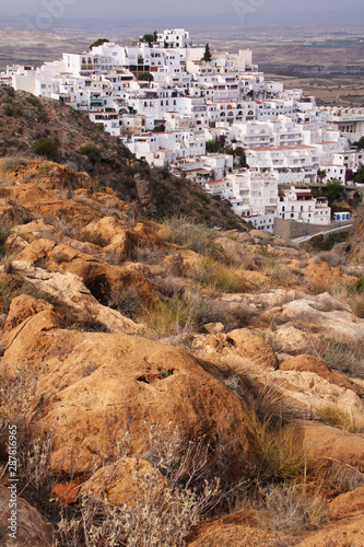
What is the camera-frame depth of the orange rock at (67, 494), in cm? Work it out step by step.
Edges: (52, 491), (78, 491)
Actual size parallel to the image plane ≈ 8.8 cm
Size in the image = 78 − 52 = 26 px
Focal length ≈ 530 px
Distance = focal length × actual size / size in the image = 530 × 8.8 / 26 = 179.4 cm
